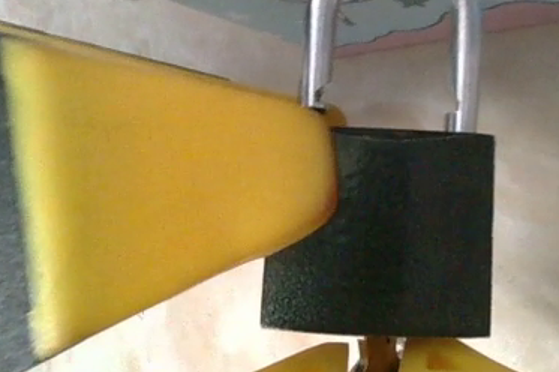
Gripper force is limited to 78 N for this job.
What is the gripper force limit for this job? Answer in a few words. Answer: 78 N
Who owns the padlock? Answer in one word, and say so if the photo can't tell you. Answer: Unknown
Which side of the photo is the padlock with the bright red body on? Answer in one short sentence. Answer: The padlock's body is black, not bright red, and it is right of centre.
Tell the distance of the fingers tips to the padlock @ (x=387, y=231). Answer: About 0.026 m.
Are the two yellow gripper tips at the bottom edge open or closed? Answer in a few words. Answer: Mostly closed, with a small gap
